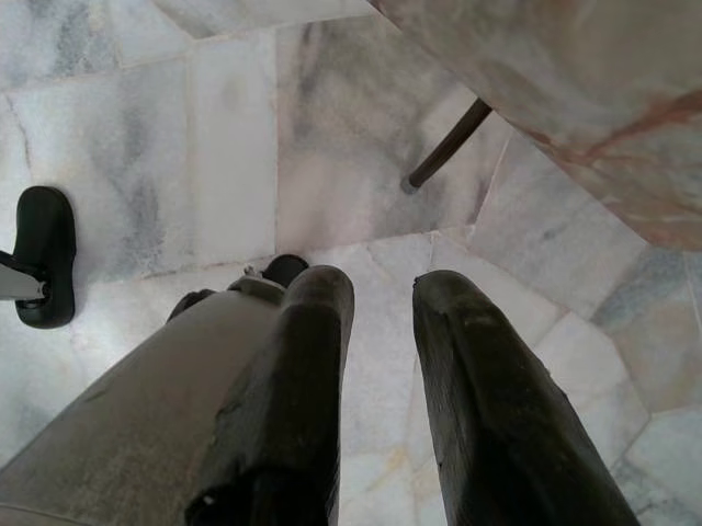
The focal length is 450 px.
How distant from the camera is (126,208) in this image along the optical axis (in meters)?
0.62

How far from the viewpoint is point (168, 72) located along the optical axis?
1.979 feet

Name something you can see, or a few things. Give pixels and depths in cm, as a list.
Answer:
- pale marble floor [208, 143]: 61.6 cm

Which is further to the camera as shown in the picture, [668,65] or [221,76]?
[221,76]

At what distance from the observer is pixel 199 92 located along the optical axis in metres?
0.61

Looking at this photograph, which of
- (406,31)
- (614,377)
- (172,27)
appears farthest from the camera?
(614,377)

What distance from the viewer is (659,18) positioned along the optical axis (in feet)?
0.71

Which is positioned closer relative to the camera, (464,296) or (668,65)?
(464,296)

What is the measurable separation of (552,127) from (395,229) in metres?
0.31

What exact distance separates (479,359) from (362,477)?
0.71 m

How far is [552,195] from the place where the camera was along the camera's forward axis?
665mm

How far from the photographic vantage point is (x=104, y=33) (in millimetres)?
593

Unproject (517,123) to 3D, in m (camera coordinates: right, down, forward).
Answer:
(0.151, -0.123, 0.395)

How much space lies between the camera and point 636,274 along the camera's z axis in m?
0.69

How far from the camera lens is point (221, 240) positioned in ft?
2.08

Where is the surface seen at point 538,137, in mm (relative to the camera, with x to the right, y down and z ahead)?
(170, -110, 395)

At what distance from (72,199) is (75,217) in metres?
0.02

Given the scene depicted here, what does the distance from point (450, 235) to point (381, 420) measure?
11.95 inches
